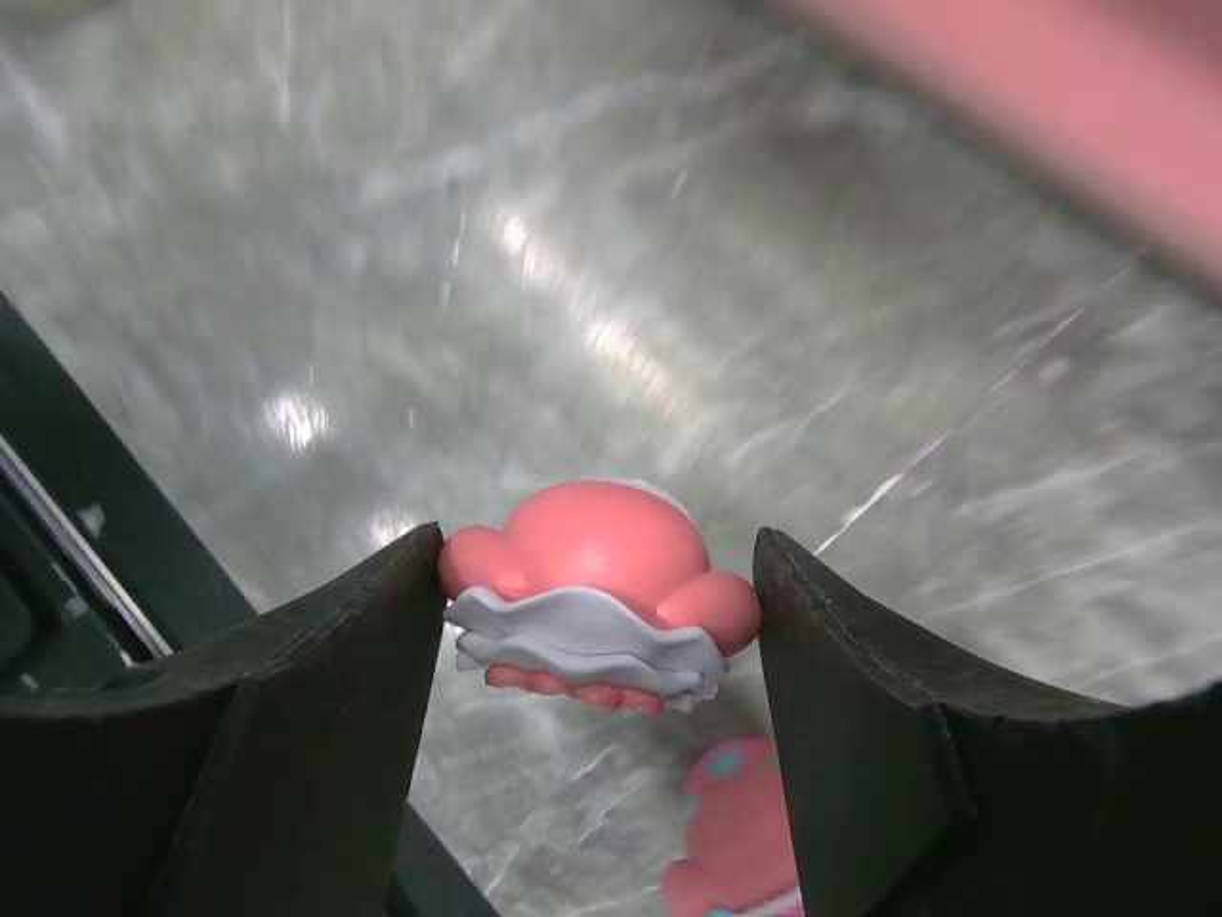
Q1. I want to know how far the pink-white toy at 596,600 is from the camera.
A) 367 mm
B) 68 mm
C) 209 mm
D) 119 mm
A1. D)

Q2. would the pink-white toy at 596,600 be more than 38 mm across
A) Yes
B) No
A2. A)

